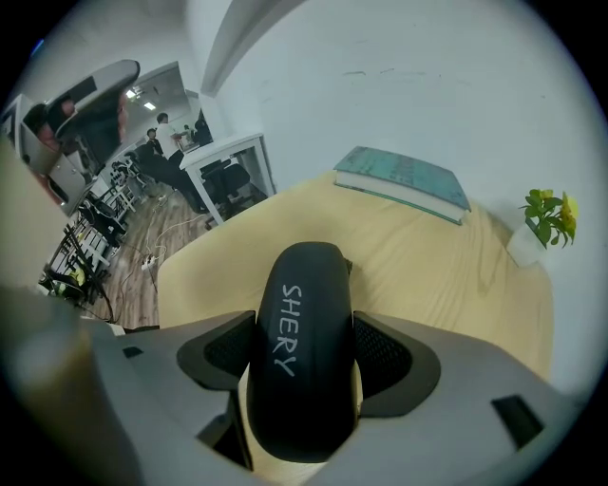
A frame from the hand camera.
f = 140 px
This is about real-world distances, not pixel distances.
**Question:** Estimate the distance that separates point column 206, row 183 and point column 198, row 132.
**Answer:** The direct distance between point column 206, row 183 and point column 198, row 132 works out to 2475 mm.

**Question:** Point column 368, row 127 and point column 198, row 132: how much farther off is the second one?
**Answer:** The front-to-back separation from point column 368, row 127 back to point column 198, row 132 is 1749 mm.

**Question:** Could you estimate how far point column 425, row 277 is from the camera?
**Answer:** From the viewpoint of this photo, point column 425, row 277 is 135 mm away.

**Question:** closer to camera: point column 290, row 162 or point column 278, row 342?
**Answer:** Looking at point column 290, row 162 and point column 278, row 342, what sits nearer the lens is point column 278, row 342.

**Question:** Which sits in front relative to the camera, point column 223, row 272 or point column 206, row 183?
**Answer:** When point column 223, row 272 and point column 206, row 183 are compared by distance to the camera, the closer is point column 223, row 272.

